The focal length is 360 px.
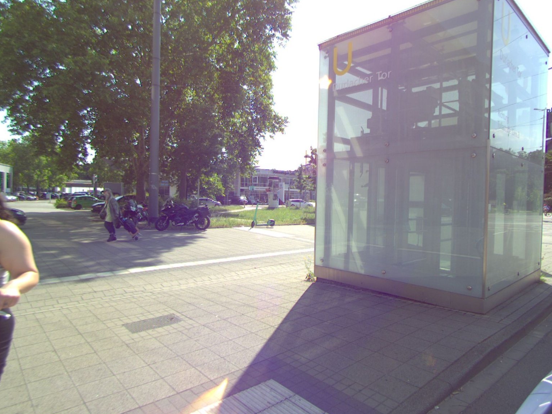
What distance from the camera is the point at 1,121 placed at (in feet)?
80.9

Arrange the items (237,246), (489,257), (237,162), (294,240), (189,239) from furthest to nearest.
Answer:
1. (237,162)
2. (294,240)
3. (189,239)
4. (237,246)
5. (489,257)

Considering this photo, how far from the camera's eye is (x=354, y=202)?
6.04 meters

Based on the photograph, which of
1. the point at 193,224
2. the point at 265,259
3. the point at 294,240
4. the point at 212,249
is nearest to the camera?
the point at 265,259

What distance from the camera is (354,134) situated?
19.8ft

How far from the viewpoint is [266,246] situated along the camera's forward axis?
10.6 metres

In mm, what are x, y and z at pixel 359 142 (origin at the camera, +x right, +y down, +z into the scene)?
(1379, -1037, 5979)

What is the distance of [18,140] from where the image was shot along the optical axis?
24.5 m

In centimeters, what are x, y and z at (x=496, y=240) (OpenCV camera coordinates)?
(288, 42, 477)

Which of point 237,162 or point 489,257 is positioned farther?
point 237,162

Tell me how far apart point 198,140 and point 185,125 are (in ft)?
3.03

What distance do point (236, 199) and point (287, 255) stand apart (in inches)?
2339

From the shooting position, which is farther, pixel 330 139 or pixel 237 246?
pixel 237 246

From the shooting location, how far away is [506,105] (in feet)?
16.4

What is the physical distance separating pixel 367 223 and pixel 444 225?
1.19 metres

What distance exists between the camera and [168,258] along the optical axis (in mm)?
8289

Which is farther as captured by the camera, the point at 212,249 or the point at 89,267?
the point at 212,249

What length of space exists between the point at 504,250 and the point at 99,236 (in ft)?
35.0

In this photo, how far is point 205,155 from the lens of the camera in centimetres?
1720

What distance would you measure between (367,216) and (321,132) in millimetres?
1722

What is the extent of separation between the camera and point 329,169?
6.40 metres

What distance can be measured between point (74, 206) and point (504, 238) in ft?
136

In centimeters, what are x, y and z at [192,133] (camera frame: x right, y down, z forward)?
(-392, -332, 1669)
